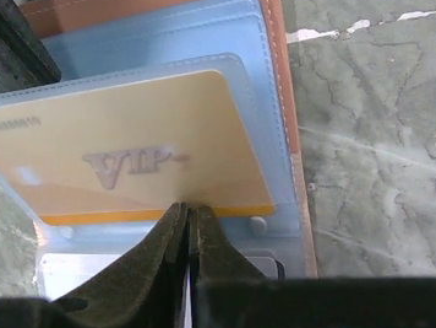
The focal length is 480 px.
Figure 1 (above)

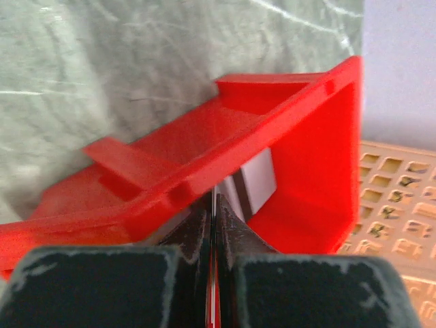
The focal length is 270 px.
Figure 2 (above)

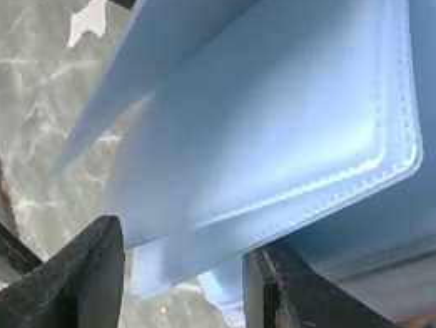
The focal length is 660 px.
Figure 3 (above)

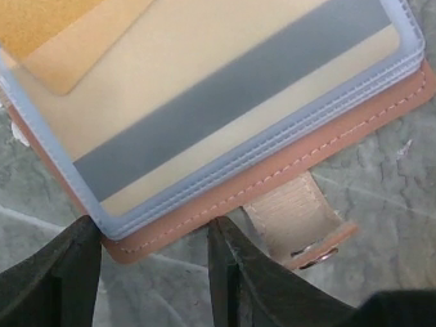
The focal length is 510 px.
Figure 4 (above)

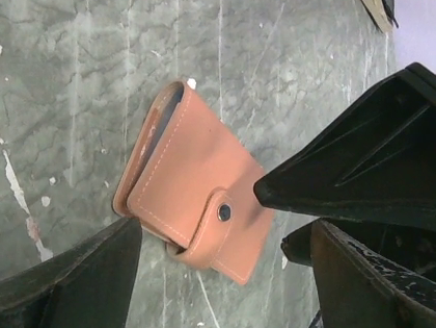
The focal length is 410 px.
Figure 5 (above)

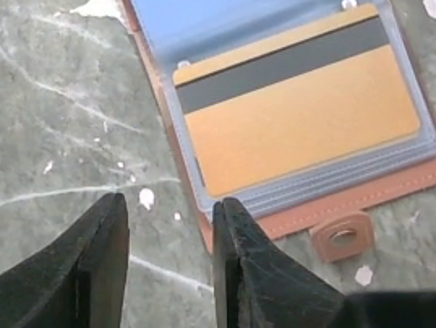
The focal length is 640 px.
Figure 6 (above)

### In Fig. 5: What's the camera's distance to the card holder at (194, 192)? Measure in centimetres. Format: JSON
{"result_cm": 20.6}

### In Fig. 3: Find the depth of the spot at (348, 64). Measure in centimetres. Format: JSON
{"result_cm": 11.0}

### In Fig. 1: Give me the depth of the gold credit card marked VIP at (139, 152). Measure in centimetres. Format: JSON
{"result_cm": 14.0}

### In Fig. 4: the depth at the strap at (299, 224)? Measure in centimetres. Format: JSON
{"result_cm": 15.5}

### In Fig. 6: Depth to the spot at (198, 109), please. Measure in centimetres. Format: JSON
{"result_cm": 25.6}

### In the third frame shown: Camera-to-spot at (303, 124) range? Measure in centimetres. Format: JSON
{"result_cm": 11.3}

